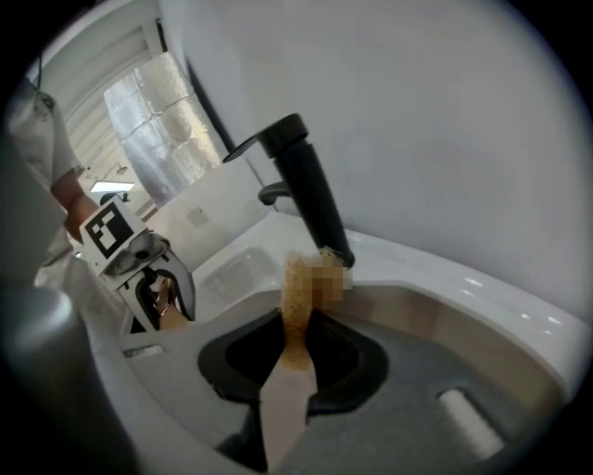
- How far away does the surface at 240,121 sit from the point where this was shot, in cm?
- 30.7 centimetres.
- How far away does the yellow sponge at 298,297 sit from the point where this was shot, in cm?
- 8.0 centimetres.
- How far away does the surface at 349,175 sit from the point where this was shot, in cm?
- 17.6 centimetres.
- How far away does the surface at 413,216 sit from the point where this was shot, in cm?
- 13.5 centimetres.
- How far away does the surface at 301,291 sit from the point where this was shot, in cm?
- 8.2 centimetres.
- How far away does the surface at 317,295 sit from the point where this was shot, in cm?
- 9.1 centimetres.
